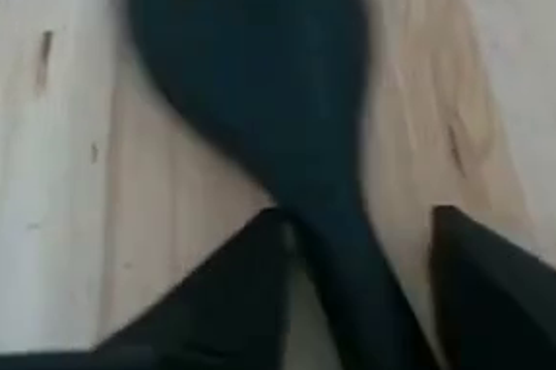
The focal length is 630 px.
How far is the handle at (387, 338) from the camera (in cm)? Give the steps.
True span ≈ 1.2 cm
Endpoints: (339, 355), (420, 327)
Span in pixels = √((420 − 339)² + (355 − 327)²) = 86 px
Depth = focal length × true span ÷ span in pixels = 630 × 1.2 ÷ 86 = 8.8 cm
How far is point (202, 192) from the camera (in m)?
0.109
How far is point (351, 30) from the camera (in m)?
0.119
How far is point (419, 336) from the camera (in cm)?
9.2
